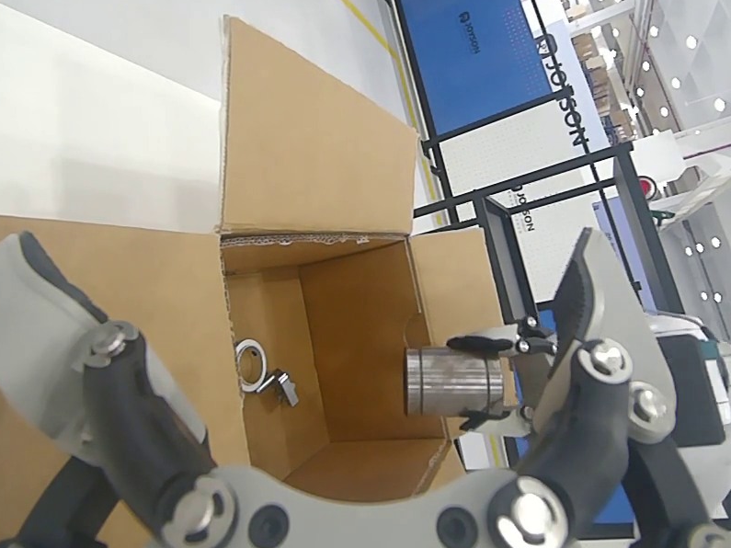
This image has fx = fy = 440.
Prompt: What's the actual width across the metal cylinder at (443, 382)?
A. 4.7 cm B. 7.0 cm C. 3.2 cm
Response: A.

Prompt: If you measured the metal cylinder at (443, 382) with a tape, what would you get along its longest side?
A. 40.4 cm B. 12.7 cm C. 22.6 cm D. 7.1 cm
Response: D.

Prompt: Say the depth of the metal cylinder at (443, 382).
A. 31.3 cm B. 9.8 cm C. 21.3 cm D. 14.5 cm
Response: A.

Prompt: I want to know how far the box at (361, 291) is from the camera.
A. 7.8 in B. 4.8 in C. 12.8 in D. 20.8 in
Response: D.

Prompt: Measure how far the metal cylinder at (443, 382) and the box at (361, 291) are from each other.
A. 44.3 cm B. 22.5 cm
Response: B.

